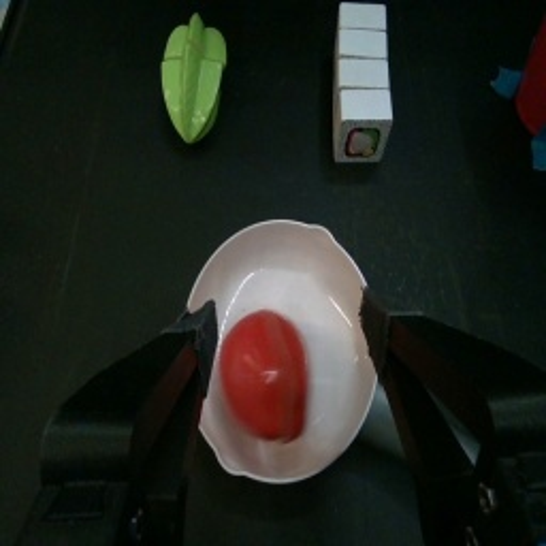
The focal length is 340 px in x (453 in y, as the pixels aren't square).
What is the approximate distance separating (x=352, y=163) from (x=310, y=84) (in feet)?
0.25

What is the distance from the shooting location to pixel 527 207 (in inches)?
9.75

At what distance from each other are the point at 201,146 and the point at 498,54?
27.7cm

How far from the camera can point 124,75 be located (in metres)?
0.32

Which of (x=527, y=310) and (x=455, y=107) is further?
(x=455, y=107)

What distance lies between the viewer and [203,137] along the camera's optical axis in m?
0.28

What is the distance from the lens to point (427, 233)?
9.63 inches

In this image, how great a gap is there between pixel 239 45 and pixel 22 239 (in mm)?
229

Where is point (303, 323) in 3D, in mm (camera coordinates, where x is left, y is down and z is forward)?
(-20, 24, 219)

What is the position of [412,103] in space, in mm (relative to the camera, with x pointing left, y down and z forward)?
(-122, -111, 289)

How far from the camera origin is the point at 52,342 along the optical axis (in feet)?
0.75

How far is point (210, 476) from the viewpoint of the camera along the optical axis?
196 millimetres

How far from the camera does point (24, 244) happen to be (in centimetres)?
25.7

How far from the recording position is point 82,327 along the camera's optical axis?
232mm

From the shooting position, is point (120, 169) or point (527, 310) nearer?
point (527, 310)

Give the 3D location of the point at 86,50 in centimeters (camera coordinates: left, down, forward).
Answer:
(18.7, -16.9, 33.3)

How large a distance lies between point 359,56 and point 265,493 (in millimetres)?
238

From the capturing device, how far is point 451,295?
228 millimetres

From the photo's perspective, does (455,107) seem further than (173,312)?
Yes

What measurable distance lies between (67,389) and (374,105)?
25.7 cm

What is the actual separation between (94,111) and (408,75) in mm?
286
